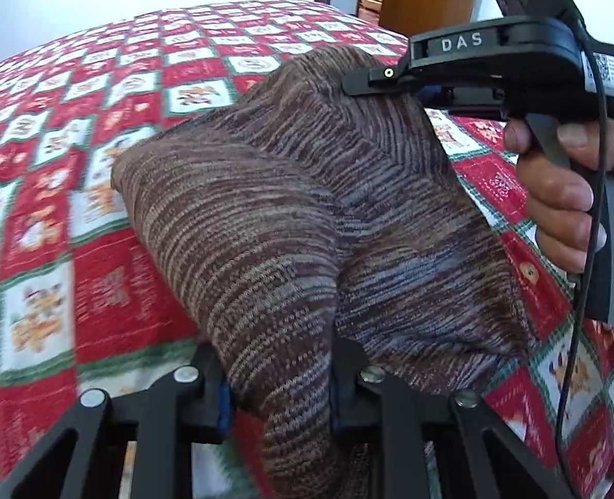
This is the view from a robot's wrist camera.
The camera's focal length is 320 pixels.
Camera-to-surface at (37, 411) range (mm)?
roughly 114 mm
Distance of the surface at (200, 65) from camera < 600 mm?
yes
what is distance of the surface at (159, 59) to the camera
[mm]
roughly 429 mm
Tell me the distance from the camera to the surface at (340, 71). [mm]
roughly 152 mm
